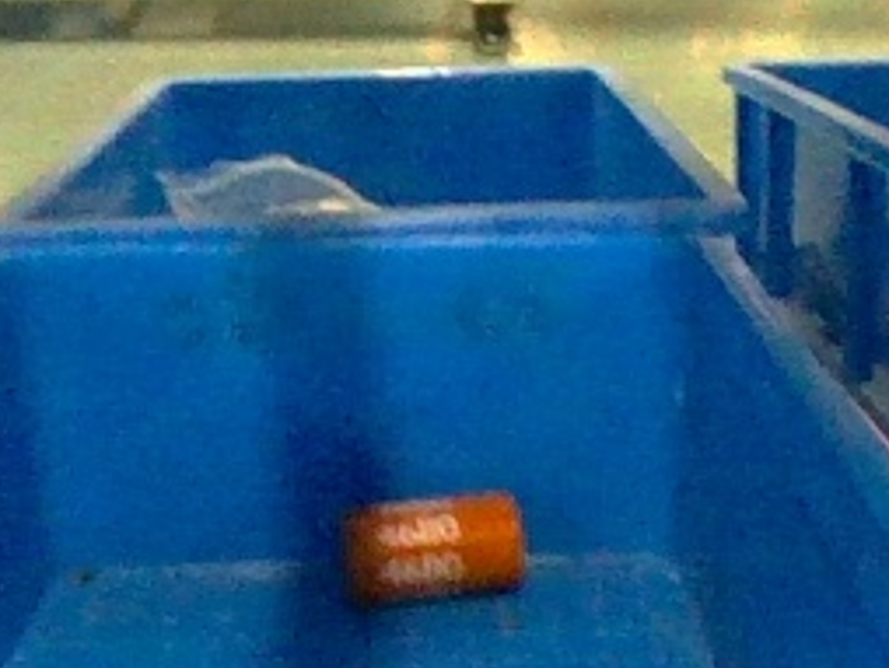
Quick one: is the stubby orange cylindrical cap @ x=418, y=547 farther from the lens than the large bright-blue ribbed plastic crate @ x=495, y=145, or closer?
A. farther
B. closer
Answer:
B.
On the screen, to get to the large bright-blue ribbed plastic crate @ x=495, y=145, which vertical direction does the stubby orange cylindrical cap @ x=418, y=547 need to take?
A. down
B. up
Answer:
B.
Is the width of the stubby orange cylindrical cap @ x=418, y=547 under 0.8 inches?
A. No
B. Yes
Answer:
A.
